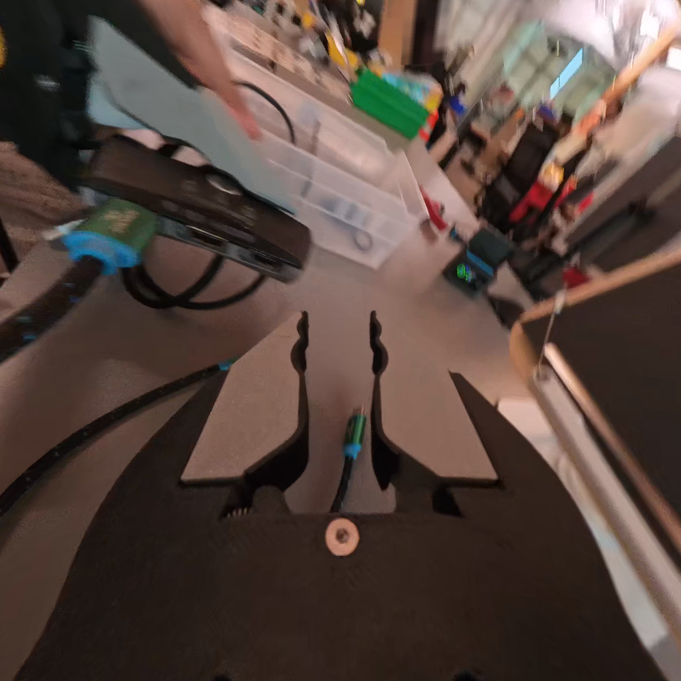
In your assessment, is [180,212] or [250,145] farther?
[250,145]

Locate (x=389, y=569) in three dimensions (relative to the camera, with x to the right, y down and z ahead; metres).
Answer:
(0.008, 0.037, 0.046)

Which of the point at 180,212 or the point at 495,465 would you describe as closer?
the point at 495,465

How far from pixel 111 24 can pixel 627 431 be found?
374 mm

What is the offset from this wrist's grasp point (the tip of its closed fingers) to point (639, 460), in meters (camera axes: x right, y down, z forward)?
(0.214, 0.100, 0.051)

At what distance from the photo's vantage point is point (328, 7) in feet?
11.133

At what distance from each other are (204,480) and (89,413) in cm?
16.6

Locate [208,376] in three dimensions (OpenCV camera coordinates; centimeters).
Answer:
(-9.8, 2.7, 21.2)

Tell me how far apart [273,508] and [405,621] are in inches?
1.12

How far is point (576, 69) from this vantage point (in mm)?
4850

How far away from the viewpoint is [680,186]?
21.57 inches

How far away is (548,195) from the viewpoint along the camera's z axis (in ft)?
6.998

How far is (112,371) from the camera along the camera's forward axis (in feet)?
0.628

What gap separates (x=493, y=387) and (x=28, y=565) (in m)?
0.422

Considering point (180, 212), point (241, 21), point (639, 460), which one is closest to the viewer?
point (180, 212)

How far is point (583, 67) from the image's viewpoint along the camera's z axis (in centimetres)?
481.7

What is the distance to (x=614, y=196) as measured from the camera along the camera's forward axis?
0.651 m

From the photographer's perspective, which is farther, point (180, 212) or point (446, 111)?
point (446, 111)

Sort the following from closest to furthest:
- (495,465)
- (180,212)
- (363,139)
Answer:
(495,465)
(180,212)
(363,139)

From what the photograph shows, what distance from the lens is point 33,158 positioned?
0.144 meters

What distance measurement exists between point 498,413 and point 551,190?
278.2cm

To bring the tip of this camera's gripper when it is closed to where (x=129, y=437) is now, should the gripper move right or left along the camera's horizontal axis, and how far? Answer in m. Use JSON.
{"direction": "left", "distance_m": 0.128}

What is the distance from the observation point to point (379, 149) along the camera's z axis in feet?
1.528

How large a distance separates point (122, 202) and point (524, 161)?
2829 millimetres

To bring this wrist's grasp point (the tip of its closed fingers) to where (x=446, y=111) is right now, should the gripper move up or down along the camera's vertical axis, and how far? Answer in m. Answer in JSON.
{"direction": "up", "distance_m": 3.003}

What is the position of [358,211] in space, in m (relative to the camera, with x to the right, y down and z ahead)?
(0.021, -0.154, 0.342)

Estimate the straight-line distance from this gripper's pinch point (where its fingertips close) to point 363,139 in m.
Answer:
0.436
